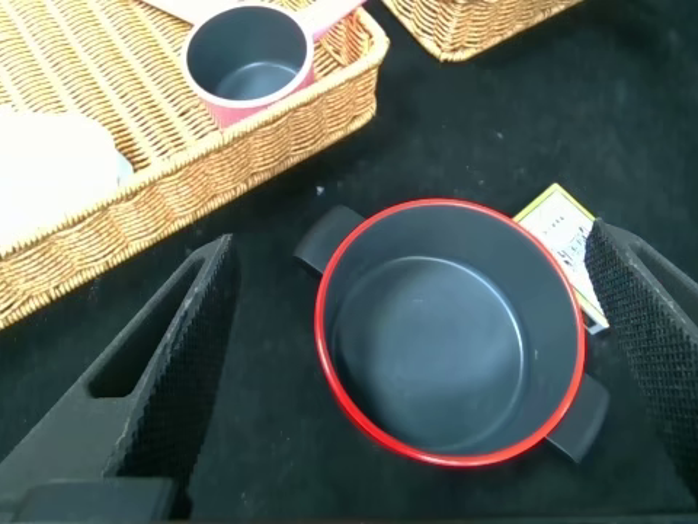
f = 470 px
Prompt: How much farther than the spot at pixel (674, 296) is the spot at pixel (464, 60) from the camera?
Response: 319 millimetres

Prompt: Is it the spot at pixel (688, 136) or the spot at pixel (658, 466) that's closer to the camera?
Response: the spot at pixel (658, 466)

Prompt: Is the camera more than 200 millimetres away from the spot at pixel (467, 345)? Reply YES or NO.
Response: YES

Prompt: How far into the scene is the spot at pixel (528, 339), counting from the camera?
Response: 301 millimetres

